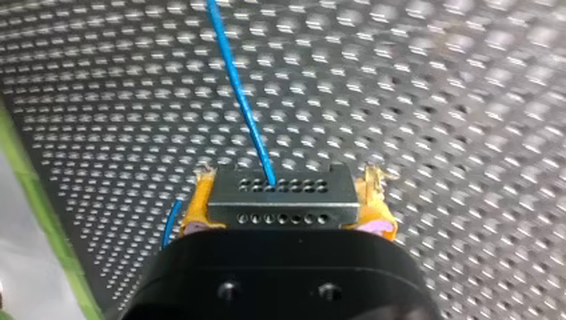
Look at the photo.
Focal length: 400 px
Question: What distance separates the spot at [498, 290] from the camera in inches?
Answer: 11.6

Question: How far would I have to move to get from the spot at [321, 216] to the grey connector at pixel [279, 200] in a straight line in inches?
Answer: 0.5

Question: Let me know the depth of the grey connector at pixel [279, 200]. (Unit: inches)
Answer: 4.5

